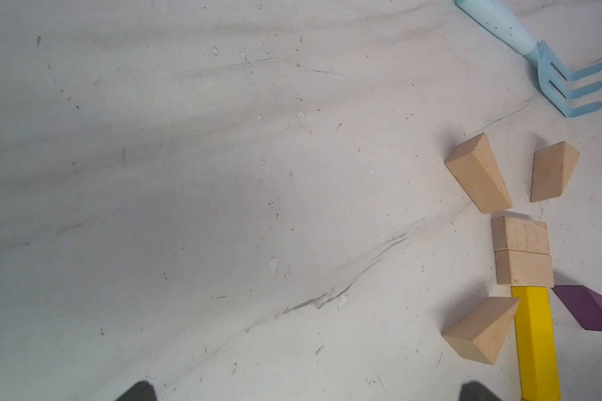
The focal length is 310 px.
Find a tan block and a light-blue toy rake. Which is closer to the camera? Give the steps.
Tan block: at (471, 162), depth ≈ 26.0 cm
Light-blue toy rake: at (477, 1), depth ≈ 31.1 cm
Comparison: 26.0 < 31.1
Closer to the camera: tan block
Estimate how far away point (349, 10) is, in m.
0.266
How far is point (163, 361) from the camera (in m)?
0.170
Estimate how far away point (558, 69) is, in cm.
37.7
